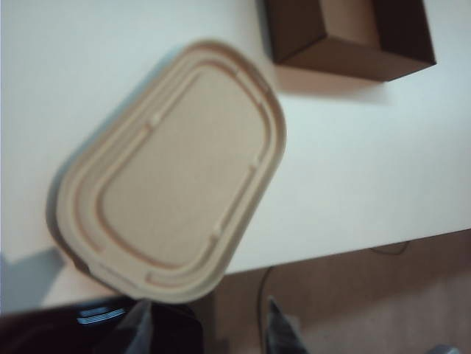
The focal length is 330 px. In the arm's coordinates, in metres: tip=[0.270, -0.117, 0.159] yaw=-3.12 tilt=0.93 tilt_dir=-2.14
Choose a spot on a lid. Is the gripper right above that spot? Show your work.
Lid: pixel (157, 200)
Going straight down, the gripper lands at: (93, 279)
Gap right in the picture ≈ 0.036 m
Gap up in the picture ≈ 0.050 m
Picture right, in the arm's axes = (cos(yaw), sin(yaw)) = (cos(-3.12), sin(-3.12)) = (-1.000, -0.022)
Picture up, in the arm's axes = (-sin(yaw), cos(yaw)) = (0.022, -1.000)
Move = gap right × picture right + gap up × picture up = 0.036 × (-1.000, -0.022) + 0.050 × (0.022, -1.000) = (-0.035, -0.051) m
Goal = tip + move = (0.270, -0.117) + (-0.035, -0.051) = (0.235, -0.168) m
Distance to move = √((-0.035)² + (-0.051)²) = 0.062 m
Lined up (within 0.02 m)? 0.062 ≥ 0.02, so no
